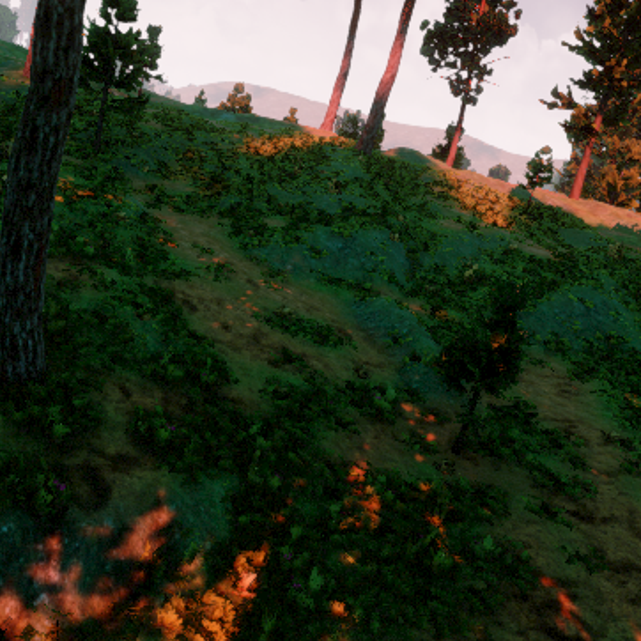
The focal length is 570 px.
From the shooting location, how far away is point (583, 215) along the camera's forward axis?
41455mm

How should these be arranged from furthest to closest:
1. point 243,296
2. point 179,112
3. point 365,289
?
point 179,112, point 365,289, point 243,296

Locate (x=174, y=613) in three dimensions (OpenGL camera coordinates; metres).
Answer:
(-1.65, -3.26, -6.54)

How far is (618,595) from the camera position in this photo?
897 centimetres

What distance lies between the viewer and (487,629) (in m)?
7.56

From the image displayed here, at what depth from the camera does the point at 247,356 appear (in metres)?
12.2

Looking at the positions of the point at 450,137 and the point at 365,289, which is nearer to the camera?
the point at 365,289

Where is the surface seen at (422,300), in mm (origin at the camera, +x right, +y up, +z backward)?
(3362, 731, -18957)

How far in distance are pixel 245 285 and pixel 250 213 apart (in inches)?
274

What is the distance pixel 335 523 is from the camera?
27.7ft

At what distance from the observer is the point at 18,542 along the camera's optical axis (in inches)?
241

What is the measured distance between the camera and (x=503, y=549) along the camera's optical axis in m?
9.01

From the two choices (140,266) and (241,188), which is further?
(241,188)

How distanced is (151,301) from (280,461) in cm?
494

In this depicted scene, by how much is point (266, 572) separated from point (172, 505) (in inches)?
57.9

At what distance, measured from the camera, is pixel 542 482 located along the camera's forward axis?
11.1 metres

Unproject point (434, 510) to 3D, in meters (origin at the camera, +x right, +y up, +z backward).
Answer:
(1.82, -3.02, -9.38)

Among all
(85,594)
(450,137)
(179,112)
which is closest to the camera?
(85,594)

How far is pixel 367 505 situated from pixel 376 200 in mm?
17539

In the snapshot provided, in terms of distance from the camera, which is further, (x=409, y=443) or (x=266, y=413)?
(x=409, y=443)

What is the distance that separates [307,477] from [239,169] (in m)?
19.2

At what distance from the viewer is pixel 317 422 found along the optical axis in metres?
11.0

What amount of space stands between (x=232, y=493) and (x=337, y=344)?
6.60m
